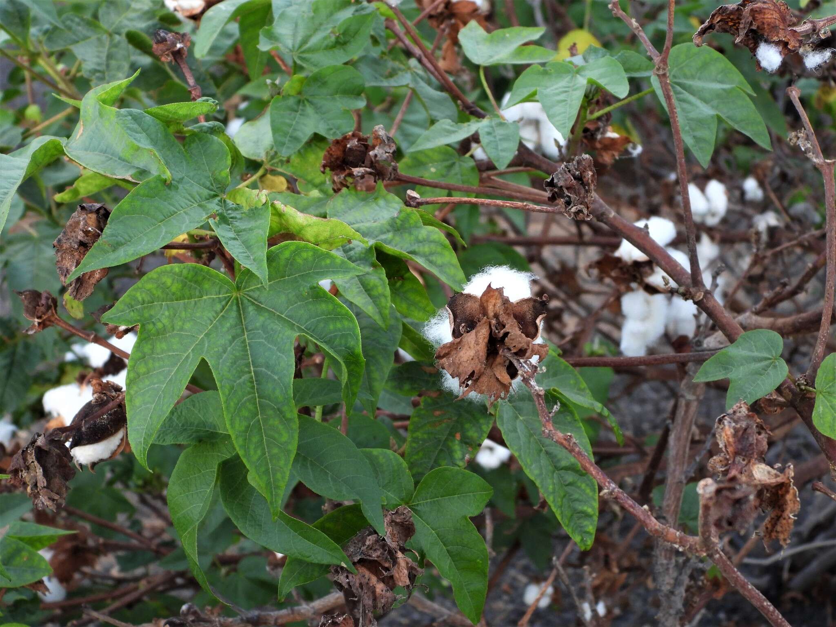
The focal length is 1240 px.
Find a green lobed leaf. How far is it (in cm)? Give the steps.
Position in the image: (238, 350)
Opposite edges: (128, 379), (351, 317)
Apparent size = sqrt((351 - 128)**2 + (379 - 317)**2) = 231 px
Actual size ~ 8.3 cm
Distance = focal length * actual size / apparent size = 1240 * 8.3 / 231 = 44.6 cm
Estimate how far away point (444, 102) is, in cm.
60.7
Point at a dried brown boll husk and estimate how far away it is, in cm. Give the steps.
Position in the image: (491, 340)
Opposite edges: (460, 397), (529, 297)
Apparent size = sqrt((529 - 460)**2 + (397 - 297)**2) = 121 px
Actual size ~ 4.4 cm
Distance = focal length * actual size / apparent size = 1240 * 4.4 / 121 = 45.1 cm
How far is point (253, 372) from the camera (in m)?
0.44
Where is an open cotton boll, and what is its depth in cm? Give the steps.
Position in the image: (655, 233)
Opposite edges: (619, 257), (671, 221)
Apparent size = sqrt((671 - 619)**2 + (257 - 221)**2) = 63 px
Actual size ~ 3.5 cm
Distance = focal length * actual size / apparent size = 1240 * 3.5 / 63 = 68.9 cm
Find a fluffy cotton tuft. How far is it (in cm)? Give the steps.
Position in the image: (476, 287)
Opposite edges: (442, 386), (511, 267)
Apparent size = sqrt((511 - 442)**2 + (386 - 267)**2) = 138 px
Actual size ~ 5.3 cm
Distance = focal length * actual size / apparent size = 1240 * 5.3 / 138 = 47.6 cm
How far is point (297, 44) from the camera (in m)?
0.57
